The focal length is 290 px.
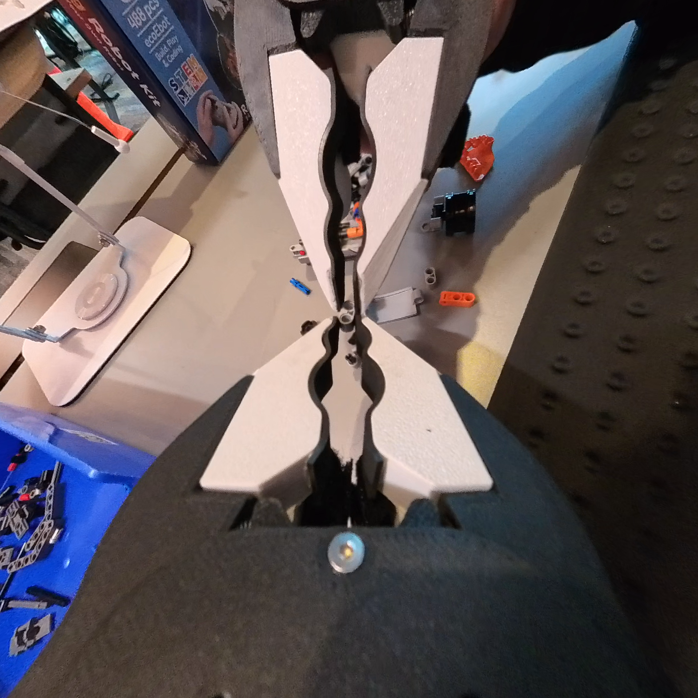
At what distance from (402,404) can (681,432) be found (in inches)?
5.71

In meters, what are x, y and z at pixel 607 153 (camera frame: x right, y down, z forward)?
(0.173, -0.131, 0.196)

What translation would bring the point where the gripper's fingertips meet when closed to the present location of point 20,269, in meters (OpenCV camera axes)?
(-2.566, -0.603, 2.139)

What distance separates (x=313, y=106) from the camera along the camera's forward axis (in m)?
0.113

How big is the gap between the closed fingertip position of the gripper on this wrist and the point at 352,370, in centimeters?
7.3

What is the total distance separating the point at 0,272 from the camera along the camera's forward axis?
7.841 feet

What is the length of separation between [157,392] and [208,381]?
5.7 cm

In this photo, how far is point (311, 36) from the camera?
0.105 metres

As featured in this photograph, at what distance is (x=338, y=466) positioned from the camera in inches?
7.54

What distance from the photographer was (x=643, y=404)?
0.140 meters

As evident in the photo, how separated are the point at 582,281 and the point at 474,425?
151mm

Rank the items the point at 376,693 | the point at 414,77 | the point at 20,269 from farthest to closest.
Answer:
the point at 20,269, the point at 414,77, the point at 376,693

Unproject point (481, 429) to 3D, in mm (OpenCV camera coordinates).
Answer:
(35, 21, 76)

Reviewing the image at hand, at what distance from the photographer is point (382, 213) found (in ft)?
0.395

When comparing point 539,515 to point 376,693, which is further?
point 539,515

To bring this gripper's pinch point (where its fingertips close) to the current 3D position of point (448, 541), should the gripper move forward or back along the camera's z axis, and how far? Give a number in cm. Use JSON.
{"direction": "back", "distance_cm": 10.1}

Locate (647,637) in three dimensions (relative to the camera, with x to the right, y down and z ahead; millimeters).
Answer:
(116, 112, 114)

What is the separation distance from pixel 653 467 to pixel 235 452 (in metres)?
0.177

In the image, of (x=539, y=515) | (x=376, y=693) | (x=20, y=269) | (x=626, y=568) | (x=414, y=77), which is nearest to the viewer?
(x=376, y=693)

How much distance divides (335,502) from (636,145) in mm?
300

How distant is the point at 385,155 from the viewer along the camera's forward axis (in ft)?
0.369

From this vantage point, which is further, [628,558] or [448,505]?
[628,558]

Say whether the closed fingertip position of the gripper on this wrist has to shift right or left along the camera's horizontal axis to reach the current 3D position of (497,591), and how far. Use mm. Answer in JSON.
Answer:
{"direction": "right", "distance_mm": 23}

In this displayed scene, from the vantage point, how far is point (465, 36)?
0.310 ft

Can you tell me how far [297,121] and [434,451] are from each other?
130 millimetres

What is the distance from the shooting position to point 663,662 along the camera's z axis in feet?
0.363
